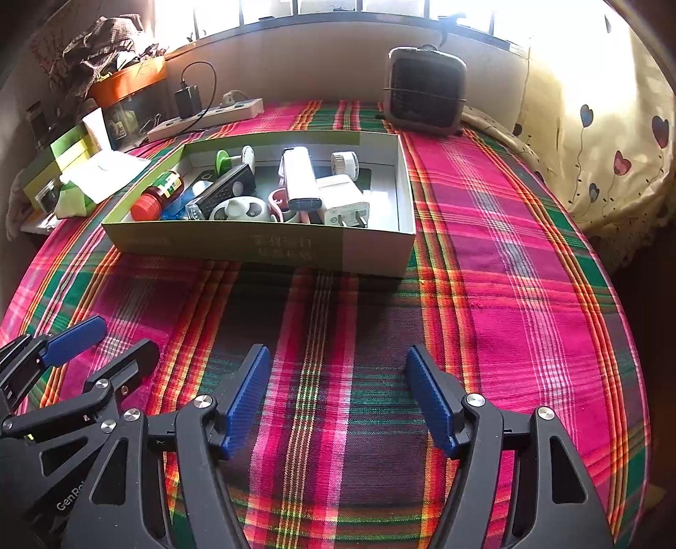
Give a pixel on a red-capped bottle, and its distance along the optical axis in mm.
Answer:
[154, 199], 180 mm

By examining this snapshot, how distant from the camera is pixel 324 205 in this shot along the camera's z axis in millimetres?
165

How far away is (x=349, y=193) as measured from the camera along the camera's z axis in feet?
0.564

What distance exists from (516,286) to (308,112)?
43.1 centimetres

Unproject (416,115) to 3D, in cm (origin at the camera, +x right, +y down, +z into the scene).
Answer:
(11.5, -23.9, 30.3)

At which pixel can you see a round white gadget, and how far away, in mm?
(241, 209), 163 mm

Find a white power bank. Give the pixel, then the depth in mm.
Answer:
[300, 178], 169 mm

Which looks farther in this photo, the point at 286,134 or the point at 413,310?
the point at 286,134

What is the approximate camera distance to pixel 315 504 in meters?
0.080

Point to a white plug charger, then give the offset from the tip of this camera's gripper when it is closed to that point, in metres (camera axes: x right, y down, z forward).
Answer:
[344,203], offset (0.005, -0.089, 0.036)

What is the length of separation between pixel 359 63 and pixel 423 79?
0.798 ft

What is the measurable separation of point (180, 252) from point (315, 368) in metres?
0.126

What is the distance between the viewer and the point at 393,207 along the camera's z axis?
0.195m

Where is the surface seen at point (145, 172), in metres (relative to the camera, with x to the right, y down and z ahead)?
(-0.282, -0.164, 0.282)

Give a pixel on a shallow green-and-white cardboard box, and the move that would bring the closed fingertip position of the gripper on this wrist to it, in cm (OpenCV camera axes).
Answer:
(271, 249), offset (-3.9, -5.6, 1.9)

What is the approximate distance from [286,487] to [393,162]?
10.51 inches

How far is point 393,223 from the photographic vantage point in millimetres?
183

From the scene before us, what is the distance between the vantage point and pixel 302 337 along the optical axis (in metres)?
0.131

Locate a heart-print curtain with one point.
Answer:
(592, 127)

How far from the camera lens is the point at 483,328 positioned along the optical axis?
0.427 ft

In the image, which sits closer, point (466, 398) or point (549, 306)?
point (466, 398)

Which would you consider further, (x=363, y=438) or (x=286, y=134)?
(x=286, y=134)

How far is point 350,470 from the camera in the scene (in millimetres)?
90
